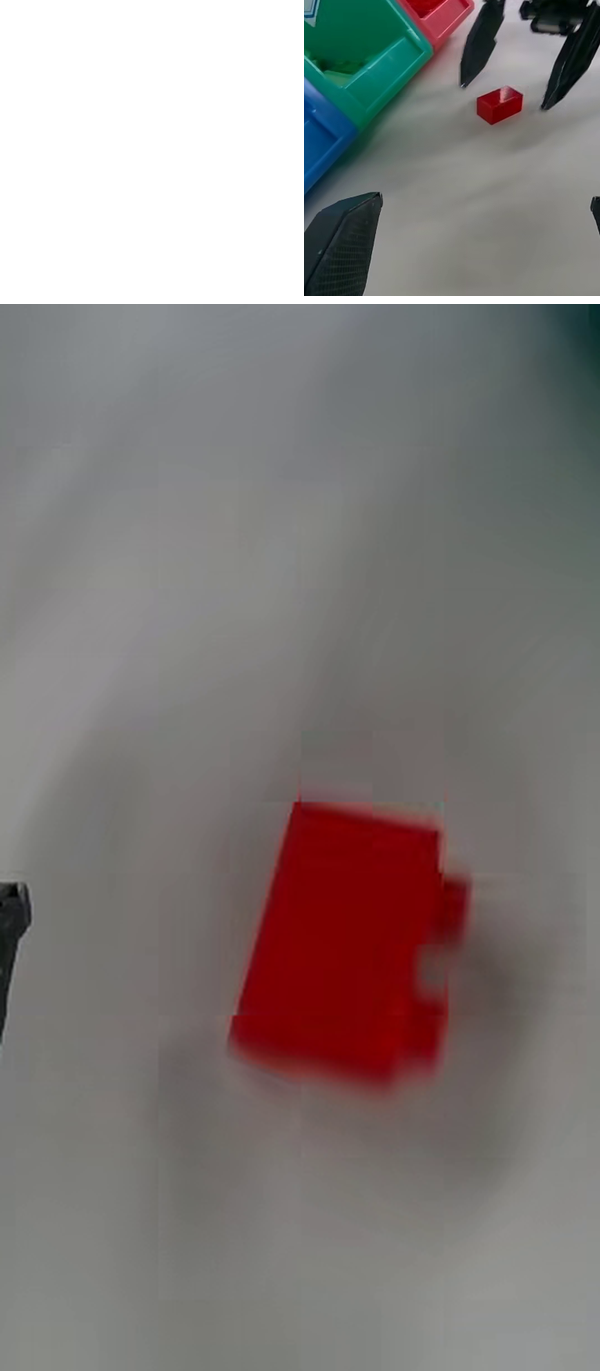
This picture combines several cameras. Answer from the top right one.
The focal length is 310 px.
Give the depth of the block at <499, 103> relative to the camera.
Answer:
23.1 cm
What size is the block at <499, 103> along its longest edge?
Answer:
3.8 cm
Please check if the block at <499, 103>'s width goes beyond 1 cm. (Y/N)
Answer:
Y
